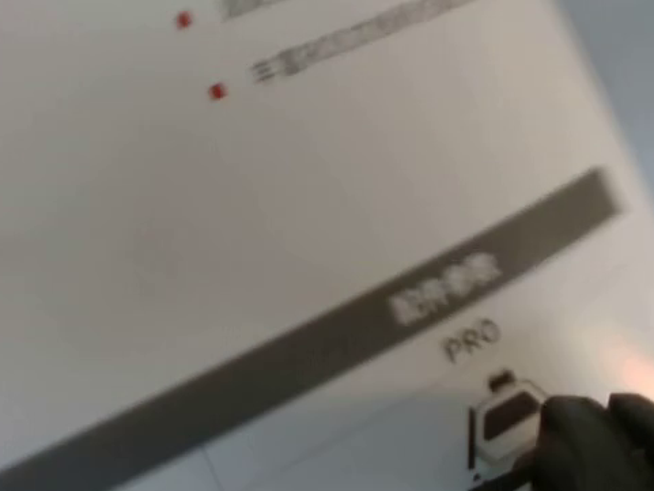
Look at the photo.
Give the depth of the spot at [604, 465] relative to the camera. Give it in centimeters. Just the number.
9.1
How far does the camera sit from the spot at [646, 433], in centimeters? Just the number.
9.9
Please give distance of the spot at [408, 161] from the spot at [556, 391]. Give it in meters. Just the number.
0.047
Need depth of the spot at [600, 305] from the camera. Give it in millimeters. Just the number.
150
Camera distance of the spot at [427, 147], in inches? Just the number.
5.8
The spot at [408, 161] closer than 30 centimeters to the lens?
Yes
